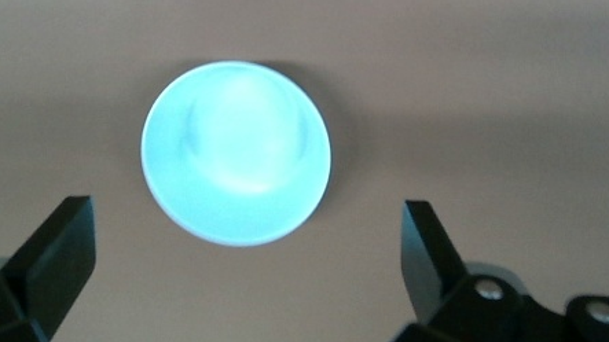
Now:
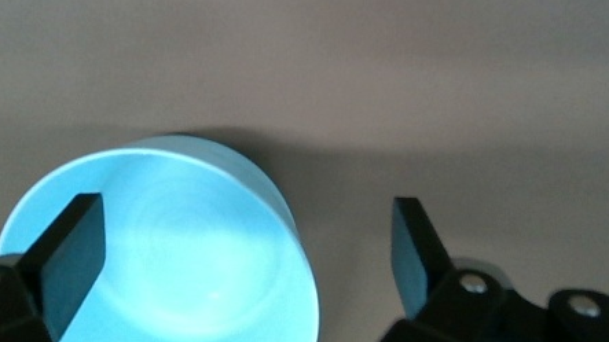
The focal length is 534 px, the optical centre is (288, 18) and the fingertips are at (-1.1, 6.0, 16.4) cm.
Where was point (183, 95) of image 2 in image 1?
[251, 40]
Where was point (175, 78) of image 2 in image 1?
[246, 30]
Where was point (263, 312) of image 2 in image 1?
[295, 173]
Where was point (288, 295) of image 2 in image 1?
[312, 159]
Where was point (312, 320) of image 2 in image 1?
[325, 178]
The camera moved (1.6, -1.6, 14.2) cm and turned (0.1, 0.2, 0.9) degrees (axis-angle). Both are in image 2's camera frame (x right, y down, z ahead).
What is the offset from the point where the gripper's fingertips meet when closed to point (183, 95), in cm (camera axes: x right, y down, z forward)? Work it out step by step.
In image 1: (251, 40)
Lens distortion: small
With the camera's turn undone = (251, 40) rotated by (-0.1, -0.2, -0.9) degrees = (249, 42)
Parallax in x = 249 - 183 = 66 px
Pixels from centre = 249 - 288 = -39 px
Depth = (focal length * move right - pixels from centre * move ahead) / parallax = (534 * 1.6 - (-39) * 14.2) / 66 = (854.4 - (-553.8)) / 66 = 1408.2 / 66 = 21.3 cm
Right of the camera = (x - centre x) * depth / focal length = (183 - 288) * 21.3 / 534 = -4.2 cm
Down from the camera = (y - centre y) * depth / focal length = (95 - 18) * 21.3 / 534 = 3.1 cm
From the fingertips = (right, down, depth) - fingertips = (-4.2, 3.1, 21.3) - (-1.1, 6.0, 16.4) = (-3.1, -2.9, 4.9) cm
Would the fingertips close on that exact spot? no
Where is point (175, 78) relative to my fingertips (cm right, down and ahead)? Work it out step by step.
In image 1: (246, 30)
Lens distortion: small
With the camera's turn undone = (246, 30) rotated by (-0.1, -0.2, -0.9) degrees = (244, 32)
Parallax in x = 244 - 175 = 69 px
Pixels from centre = 244 - 288 = -44 px
Depth = (focal length * move right - pixels from centre * move ahead) / parallax = (534 * 1.6 - (-44) * 14.2) / 69 = (854.4 - (-624.8)) / 69 = 1479.2 / 69 = 21.4 cm
Right of the camera = (x - centre x) * depth / focal length = (175 - 288) * 21.4 / 534 = -4.5 cm
Down from the camera = (y - centre y) * depth / focal length = (78 - 18) * 21.4 / 534 = 2.4 cm
From the fingertips = (right, down, depth) - fingertips = (-4.5, 2.4, 21.4) - (-1.1, 6.0, 16.4) = (-3.4, -3.6, 5.0) cm
Would the fingertips close on that exact spot? no
